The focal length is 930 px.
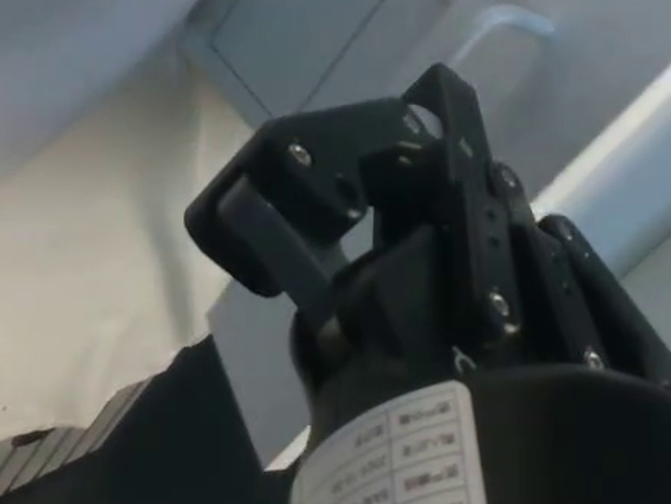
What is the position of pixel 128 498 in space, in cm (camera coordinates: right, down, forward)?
(-25.6, 30.6, 116.3)

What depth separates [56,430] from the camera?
3.368 ft

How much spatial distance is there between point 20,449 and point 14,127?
0.585m

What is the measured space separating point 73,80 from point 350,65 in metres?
0.150

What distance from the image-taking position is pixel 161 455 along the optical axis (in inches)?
47.01

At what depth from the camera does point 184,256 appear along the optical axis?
0.829 m

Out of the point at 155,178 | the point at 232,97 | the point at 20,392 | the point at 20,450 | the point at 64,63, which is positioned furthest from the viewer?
the point at 20,450

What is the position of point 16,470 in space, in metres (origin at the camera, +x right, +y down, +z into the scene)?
(-0.355, 0.244, 1.043)

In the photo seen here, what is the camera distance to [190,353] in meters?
1.131

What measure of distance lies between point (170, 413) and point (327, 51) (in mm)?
784

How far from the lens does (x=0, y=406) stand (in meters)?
0.851

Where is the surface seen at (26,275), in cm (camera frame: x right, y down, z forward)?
(-22.6, 1.7, 68.5)

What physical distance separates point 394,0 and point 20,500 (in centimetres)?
85.5

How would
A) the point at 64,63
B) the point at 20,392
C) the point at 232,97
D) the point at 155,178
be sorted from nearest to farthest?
the point at 64,63
the point at 232,97
the point at 155,178
the point at 20,392

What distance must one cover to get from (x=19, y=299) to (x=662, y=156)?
0.487 m

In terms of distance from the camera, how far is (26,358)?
31.70 inches

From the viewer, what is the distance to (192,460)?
47.24 inches

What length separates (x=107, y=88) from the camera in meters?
0.516

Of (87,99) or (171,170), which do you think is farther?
(171,170)

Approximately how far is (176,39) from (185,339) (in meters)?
0.531

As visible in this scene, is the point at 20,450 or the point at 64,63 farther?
the point at 20,450

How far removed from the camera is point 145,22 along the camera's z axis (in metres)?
0.507

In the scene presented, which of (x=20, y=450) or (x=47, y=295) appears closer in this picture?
(x=47, y=295)
